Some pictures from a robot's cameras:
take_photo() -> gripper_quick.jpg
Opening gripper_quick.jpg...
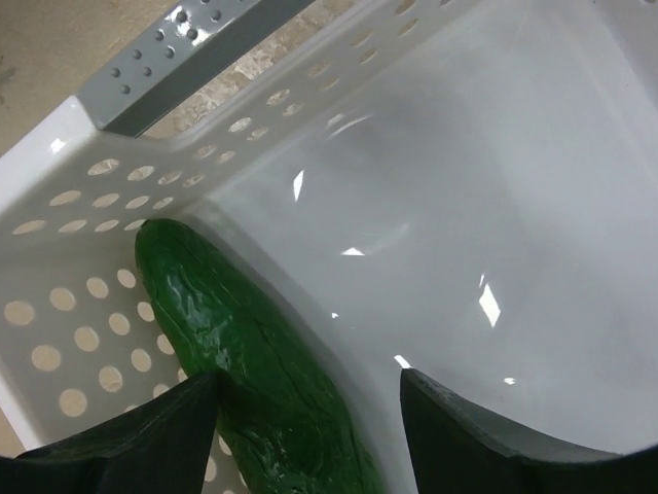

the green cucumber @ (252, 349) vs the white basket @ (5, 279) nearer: white basket
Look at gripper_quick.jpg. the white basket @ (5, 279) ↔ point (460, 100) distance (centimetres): 15
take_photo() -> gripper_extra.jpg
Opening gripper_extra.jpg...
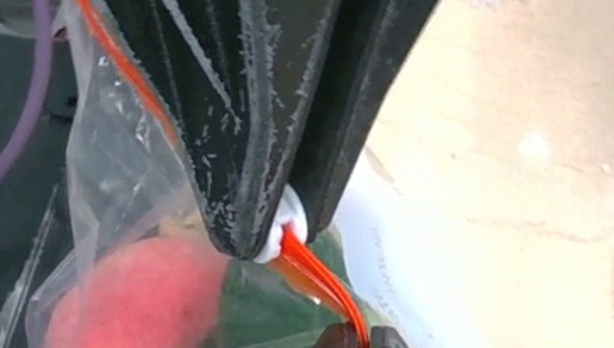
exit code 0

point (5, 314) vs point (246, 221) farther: point (5, 314)
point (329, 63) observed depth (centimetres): 12
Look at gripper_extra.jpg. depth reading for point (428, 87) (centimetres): 43
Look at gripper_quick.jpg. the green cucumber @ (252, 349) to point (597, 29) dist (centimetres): 16
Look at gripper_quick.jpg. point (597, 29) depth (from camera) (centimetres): 15
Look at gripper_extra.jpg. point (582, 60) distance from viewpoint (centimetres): 43
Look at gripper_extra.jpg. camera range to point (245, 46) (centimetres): 11
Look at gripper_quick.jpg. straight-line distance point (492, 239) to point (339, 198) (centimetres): 6
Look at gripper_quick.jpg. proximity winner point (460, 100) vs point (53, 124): point (53, 124)
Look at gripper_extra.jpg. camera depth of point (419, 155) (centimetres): 41
